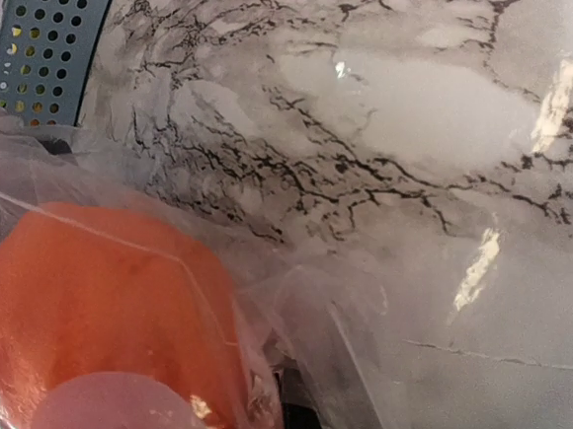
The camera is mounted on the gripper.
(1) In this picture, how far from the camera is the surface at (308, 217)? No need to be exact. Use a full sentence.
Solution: From the lens, the surface at (308, 217) is about 0.09 metres away.
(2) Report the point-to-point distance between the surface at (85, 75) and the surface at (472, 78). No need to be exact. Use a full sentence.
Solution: As the crow flies, the surface at (85, 75) to the surface at (472, 78) is 0.28 metres.
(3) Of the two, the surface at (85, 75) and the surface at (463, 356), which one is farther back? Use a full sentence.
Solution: Between the surface at (85, 75) and the surface at (463, 356), the one lying at greater depth is the surface at (85, 75).
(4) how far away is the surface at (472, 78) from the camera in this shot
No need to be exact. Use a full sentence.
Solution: The surface at (472, 78) appears at a camera distance of 0.06 metres.
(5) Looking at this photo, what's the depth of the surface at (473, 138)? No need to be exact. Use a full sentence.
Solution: Seen from the camera, the surface at (473, 138) lies at a depth of 0.06 metres.
